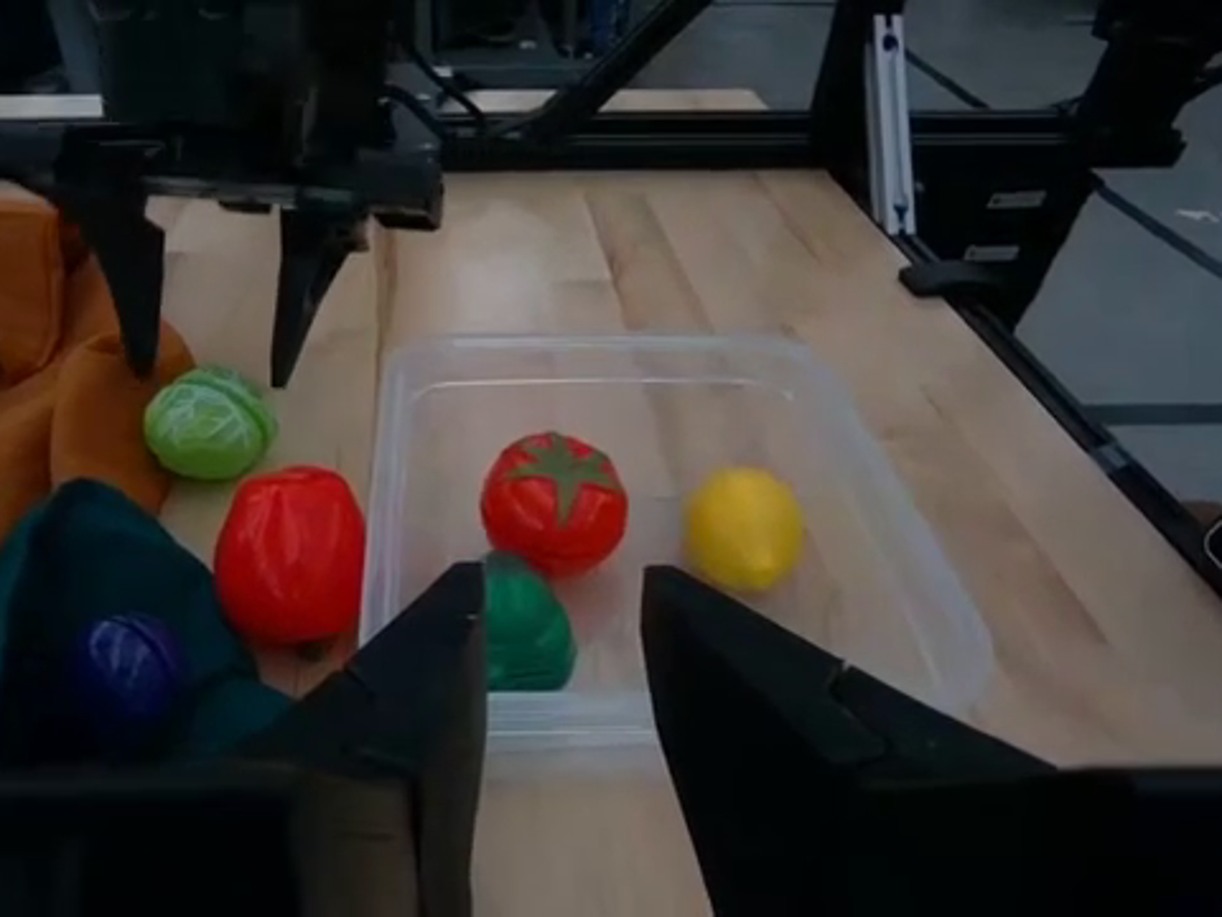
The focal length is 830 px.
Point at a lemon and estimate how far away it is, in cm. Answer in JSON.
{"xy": [747, 526], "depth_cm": 29.2}
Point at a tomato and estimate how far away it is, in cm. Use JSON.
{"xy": [553, 497], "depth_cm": 28.6}
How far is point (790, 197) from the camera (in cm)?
59.8
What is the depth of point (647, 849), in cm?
24.5
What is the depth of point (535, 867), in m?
0.241
